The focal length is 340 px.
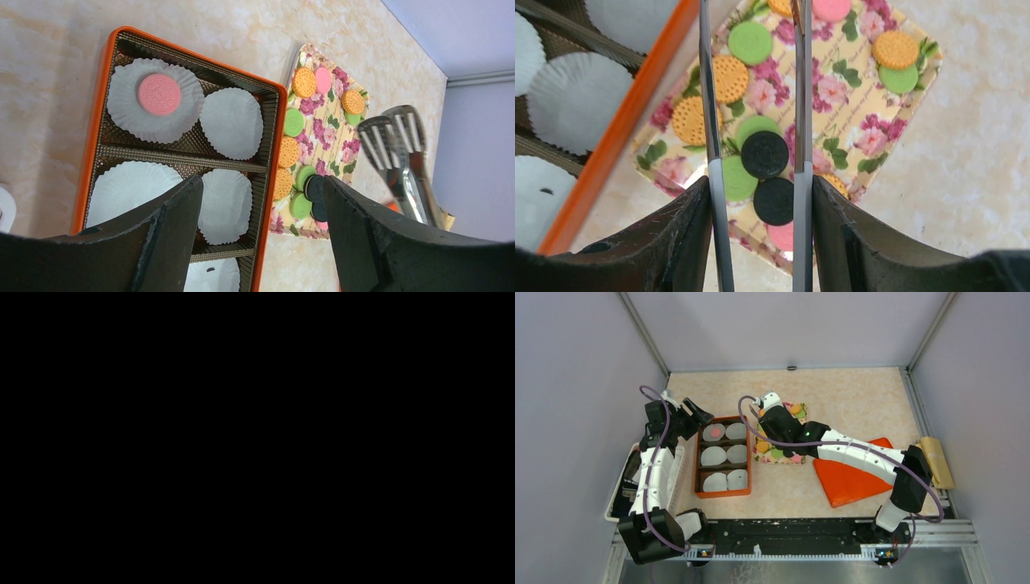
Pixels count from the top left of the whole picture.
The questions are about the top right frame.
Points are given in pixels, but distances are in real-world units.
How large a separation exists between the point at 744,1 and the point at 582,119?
195 mm

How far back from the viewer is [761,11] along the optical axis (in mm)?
351

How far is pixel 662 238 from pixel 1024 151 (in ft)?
1.492

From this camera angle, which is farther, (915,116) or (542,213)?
(915,116)

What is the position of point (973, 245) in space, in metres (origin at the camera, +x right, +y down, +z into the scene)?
(0.227, 0.112, 0.376)

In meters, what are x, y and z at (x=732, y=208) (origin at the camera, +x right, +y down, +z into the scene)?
(-0.039, 0.061, 0.333)

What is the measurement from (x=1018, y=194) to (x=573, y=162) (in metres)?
0.468

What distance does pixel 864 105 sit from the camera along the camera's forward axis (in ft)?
1.184

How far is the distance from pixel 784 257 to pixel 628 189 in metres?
0.167

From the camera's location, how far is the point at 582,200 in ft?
0.911

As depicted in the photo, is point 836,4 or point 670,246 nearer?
point 670,246

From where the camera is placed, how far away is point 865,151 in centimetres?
35.9

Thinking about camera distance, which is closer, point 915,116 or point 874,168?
point 874,168

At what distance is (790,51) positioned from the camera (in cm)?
35.1

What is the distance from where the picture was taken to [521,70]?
11.97 inches

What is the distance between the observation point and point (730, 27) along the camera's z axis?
0.337 m

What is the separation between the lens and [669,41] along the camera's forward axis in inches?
11.41
